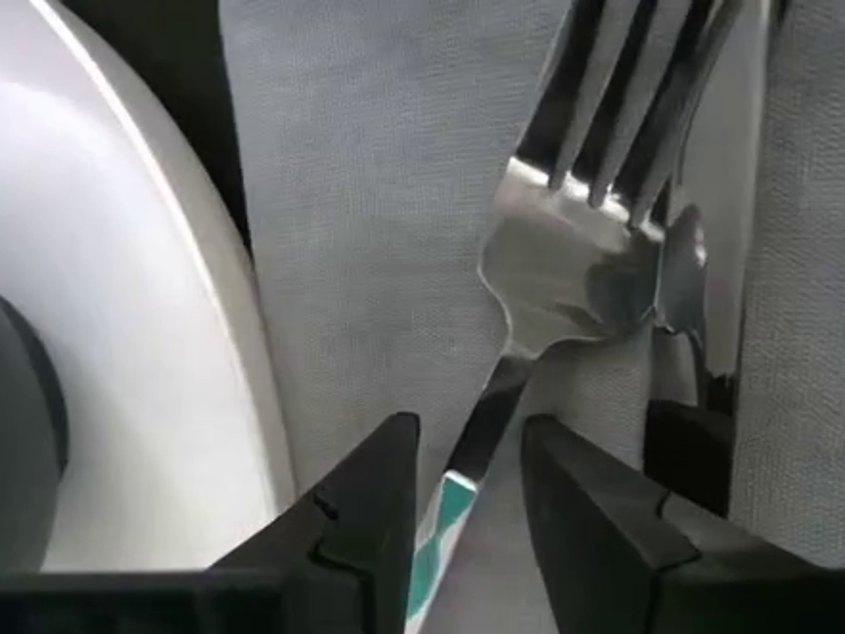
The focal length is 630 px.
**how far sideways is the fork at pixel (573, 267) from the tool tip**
Right by 1.3 cm

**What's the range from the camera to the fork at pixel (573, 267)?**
~9.9 cm

